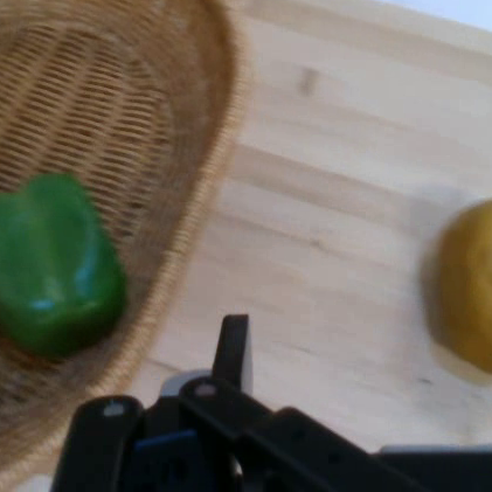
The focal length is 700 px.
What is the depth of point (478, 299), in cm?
35.1
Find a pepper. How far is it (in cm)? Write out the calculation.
Pixel: (40, 253)
Endpoints: (11, 194), (83, 347)
Size in pixels = sqrt((83 - 11)^2 + (347 - 194)^2) = 169 px
Real size: about 8.4 cm
Depth = focal length * real size / size in pixels = 700 * 8.4 / 169 = 34.8 cm
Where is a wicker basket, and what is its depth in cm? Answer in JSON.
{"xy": [102, 68], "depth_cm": 45.5}
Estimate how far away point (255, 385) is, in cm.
38.0
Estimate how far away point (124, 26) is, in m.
0.463
